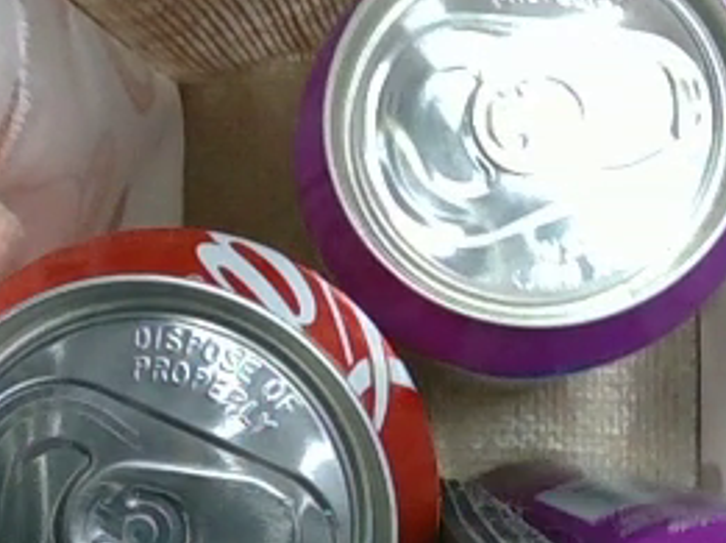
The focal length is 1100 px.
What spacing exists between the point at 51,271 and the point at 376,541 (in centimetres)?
4.5

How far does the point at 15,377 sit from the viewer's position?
111mm

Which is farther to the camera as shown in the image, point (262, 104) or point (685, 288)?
point (262, 104)

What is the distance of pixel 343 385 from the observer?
0.116 m

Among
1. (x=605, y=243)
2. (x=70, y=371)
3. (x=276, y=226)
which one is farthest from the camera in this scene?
(x=276, y=226)

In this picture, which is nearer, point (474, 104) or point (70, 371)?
point (70, 371)

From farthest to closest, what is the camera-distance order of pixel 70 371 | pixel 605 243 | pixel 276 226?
pixel 276 226
pixel 605 243
pixel 70 371

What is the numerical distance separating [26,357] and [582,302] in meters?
0.071

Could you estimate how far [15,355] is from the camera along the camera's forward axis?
4.35 inches

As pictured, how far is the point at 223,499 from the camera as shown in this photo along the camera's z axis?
0.373ft

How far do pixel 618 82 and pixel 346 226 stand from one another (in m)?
0.039

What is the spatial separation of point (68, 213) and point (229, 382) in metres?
0.070

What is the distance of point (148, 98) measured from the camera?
0.706 ft

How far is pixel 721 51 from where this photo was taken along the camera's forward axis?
0.148 meters

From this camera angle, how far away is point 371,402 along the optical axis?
12.0 centimetres

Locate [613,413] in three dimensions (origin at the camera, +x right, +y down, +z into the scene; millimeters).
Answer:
(55, 32, 249)

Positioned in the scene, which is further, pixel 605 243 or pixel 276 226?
pixel 276 226

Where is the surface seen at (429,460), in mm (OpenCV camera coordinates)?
(8, 22, 128)

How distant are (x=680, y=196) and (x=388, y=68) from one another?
4.1cm

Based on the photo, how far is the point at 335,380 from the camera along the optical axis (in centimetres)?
11.6

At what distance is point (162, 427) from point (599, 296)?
0.200 feet

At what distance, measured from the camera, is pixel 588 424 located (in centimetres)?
24.9

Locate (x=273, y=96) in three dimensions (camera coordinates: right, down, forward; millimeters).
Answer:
(-21, -40, 258)
